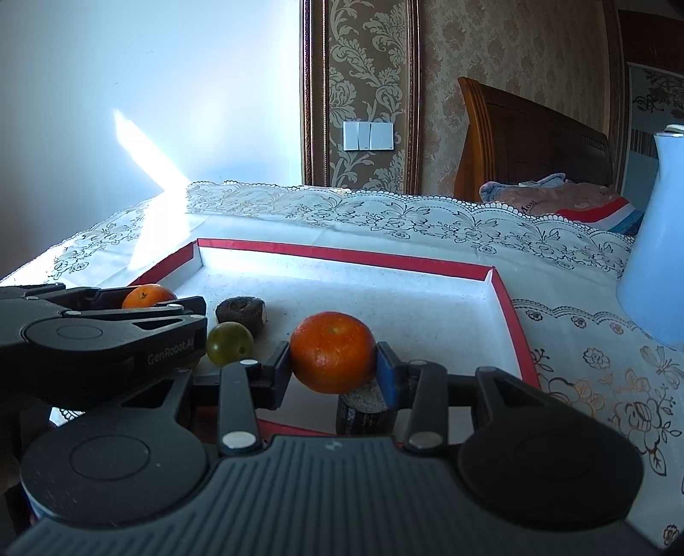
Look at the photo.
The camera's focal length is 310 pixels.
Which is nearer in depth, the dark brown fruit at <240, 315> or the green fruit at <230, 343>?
The green fruit
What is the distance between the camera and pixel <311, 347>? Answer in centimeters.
12.8 cm
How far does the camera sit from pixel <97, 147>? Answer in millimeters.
675 mm
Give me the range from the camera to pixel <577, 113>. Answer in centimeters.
139.3 cm
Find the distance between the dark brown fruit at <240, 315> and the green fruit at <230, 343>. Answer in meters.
0.034 m
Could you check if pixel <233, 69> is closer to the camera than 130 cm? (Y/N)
Y
